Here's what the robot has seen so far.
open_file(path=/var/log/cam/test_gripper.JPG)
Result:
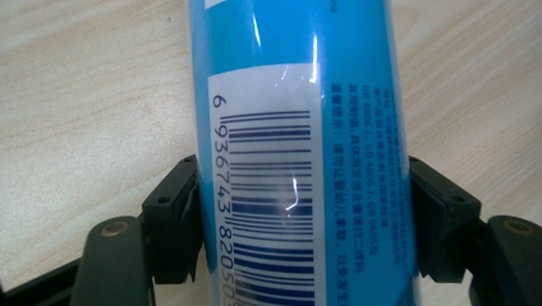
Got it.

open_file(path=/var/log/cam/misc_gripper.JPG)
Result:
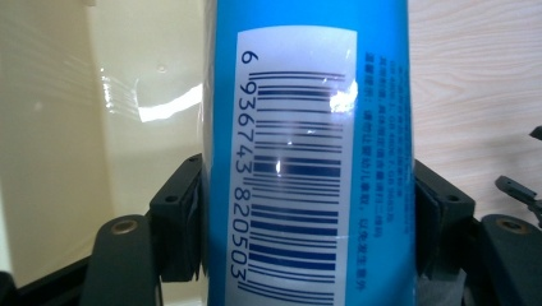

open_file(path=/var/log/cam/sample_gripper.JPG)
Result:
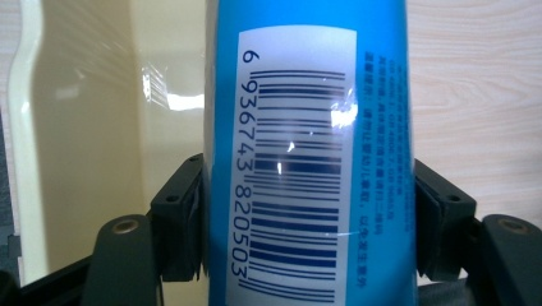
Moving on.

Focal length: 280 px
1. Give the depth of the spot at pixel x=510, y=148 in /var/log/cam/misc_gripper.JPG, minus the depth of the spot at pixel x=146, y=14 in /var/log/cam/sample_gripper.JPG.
161 mm
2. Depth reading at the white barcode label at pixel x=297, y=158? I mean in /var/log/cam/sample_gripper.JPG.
60 mm
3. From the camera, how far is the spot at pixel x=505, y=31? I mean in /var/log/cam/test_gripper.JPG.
145 mm
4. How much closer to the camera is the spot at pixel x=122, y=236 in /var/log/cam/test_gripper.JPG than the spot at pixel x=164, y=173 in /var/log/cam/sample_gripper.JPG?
228 mm
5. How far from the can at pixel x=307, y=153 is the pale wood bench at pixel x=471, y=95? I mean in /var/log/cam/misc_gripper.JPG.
472 mm
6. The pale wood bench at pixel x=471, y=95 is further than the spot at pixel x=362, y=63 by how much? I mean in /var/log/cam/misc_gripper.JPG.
355 mm
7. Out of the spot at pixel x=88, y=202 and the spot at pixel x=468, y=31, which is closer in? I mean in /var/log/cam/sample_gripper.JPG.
The spot at pixel x=88, y=202
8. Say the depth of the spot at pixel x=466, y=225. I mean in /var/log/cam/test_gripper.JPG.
67 mm
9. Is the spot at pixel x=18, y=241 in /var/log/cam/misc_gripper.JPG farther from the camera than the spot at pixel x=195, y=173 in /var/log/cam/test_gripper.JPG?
Yes
